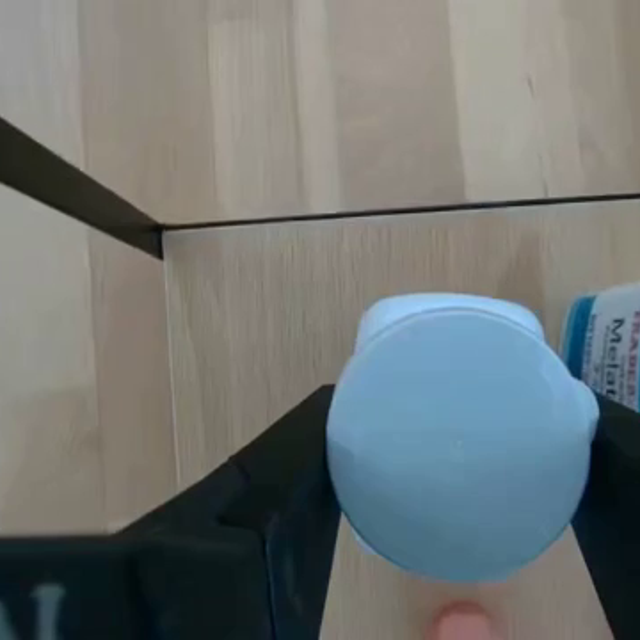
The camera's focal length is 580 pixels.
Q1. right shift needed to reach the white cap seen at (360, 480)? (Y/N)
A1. N

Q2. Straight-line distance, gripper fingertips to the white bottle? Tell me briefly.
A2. Looks like 0.027 m.

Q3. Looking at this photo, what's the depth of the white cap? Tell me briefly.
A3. Around 0.083 m.

